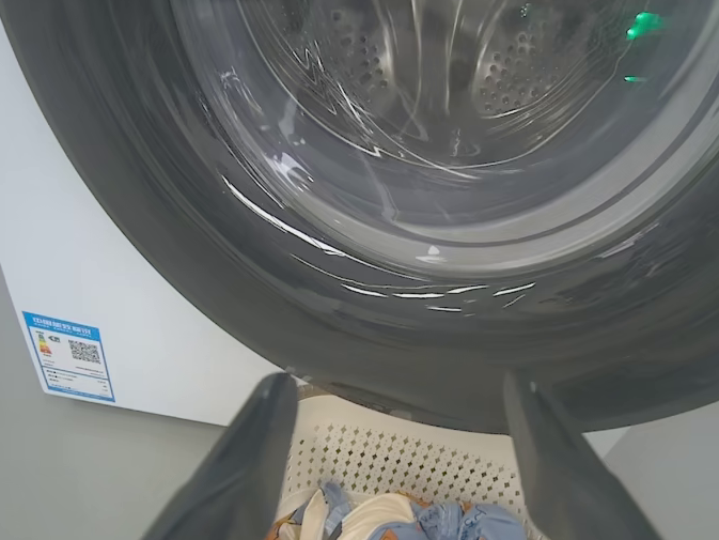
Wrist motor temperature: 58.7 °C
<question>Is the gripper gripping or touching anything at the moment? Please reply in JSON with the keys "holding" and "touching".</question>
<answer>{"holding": null, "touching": null}</answer>
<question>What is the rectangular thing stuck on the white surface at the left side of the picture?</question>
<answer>It is a blue and white label with a QR code on it.</answer>
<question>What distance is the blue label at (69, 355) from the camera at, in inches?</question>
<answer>19.9in or so.</answer>
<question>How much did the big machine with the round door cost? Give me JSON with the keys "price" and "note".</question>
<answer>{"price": null, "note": "The photo doesn't show what it cost, so I can't tell."}</answer>
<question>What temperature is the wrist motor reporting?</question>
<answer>58.7 °C</answer>
